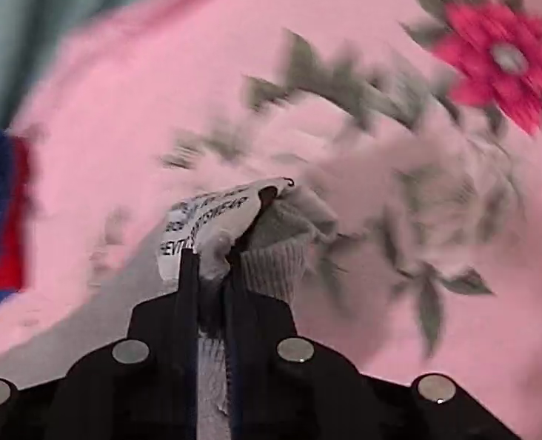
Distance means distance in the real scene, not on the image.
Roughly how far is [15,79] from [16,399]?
44.9 cm

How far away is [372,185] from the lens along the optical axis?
212mm

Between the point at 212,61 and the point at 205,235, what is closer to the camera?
the point at 205,235

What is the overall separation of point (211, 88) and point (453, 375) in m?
0.23

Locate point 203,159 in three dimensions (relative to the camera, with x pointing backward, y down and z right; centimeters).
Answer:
(-28.2, -3.8, -4.2)

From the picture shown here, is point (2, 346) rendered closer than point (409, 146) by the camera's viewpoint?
No

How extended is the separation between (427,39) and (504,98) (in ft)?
0.18

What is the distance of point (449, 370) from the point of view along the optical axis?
0.17 m

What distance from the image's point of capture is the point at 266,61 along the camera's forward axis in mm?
276

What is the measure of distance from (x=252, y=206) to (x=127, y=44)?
0.29 metres

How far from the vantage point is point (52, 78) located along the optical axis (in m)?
0.38

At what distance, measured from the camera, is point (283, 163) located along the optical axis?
0.25 metres

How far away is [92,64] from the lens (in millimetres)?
368

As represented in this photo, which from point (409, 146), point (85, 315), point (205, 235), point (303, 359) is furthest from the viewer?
point (85, 315)

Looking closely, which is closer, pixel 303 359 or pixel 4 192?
pixel 303 359

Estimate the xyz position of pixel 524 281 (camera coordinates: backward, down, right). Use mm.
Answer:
(-160, 28, 101)

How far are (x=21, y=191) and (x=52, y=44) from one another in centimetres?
15.3

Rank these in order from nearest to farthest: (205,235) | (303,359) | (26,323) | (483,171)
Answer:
(303,359) < (205,235) < (483,171) < (26,323)

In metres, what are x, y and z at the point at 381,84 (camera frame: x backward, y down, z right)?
(-0.226, -0.069, 0.059)

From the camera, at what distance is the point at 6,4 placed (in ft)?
1.11

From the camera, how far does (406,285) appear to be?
18.8 centimetres

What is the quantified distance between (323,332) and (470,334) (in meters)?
0.07

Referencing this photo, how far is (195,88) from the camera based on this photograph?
307 millimetres
